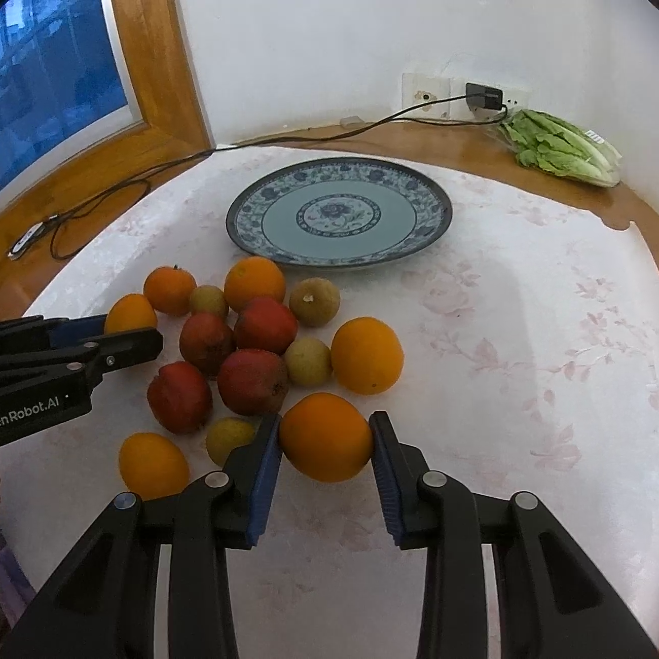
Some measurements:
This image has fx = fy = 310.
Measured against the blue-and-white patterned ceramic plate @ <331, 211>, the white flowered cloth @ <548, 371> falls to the right in the image.
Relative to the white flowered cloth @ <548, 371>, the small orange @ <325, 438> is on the left in the image.
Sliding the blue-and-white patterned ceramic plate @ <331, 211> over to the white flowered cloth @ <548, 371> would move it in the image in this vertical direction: down.
